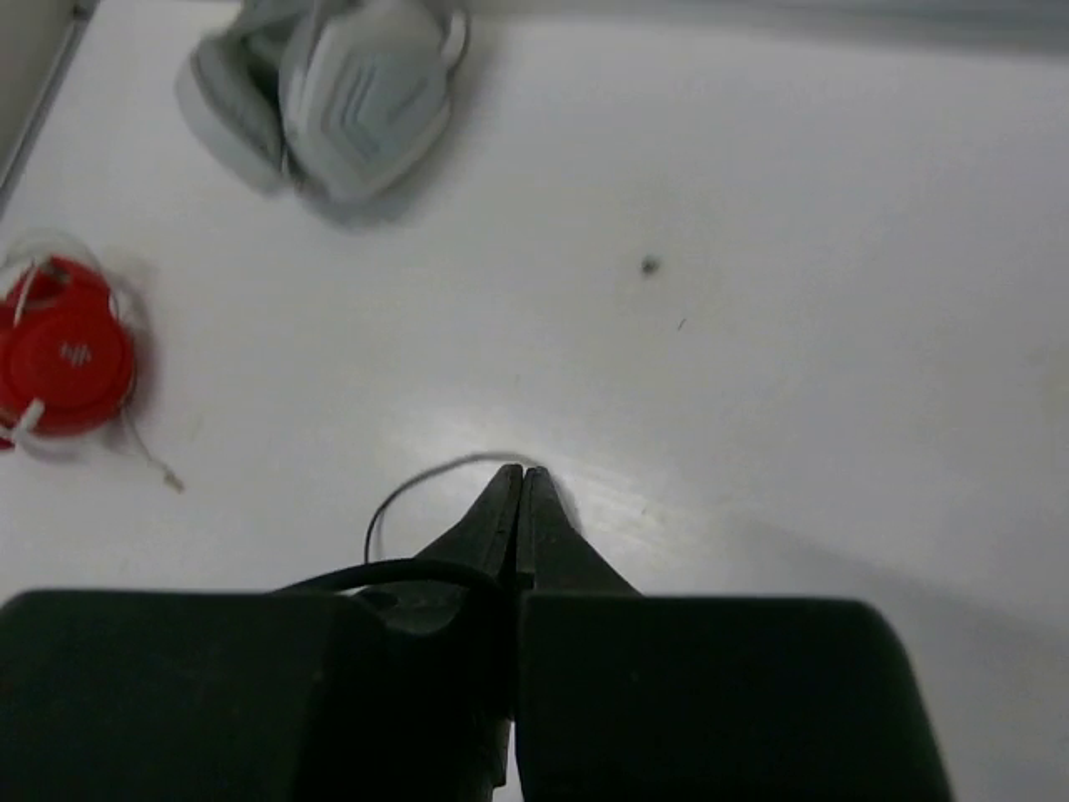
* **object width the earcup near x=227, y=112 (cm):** 4.5
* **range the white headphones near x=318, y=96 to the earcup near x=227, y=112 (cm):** 5.3
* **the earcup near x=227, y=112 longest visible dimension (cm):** 8.7
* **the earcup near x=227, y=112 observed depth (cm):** 35.7
